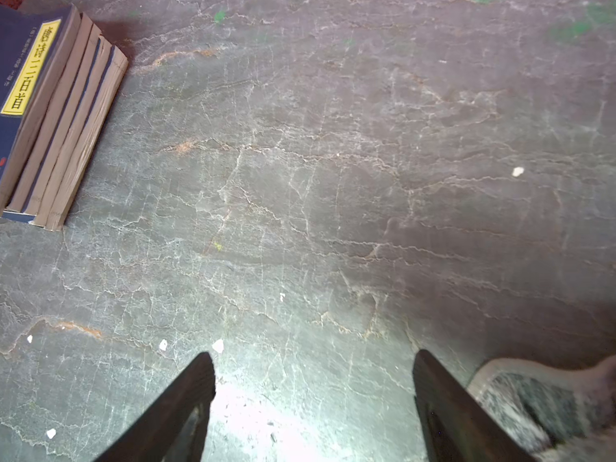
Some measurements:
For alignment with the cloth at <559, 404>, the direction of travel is right.
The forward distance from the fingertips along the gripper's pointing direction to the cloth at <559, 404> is 2.3 centimeters.
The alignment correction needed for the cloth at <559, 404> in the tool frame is 12.7 centimeters right and 5.6 centimeters down.
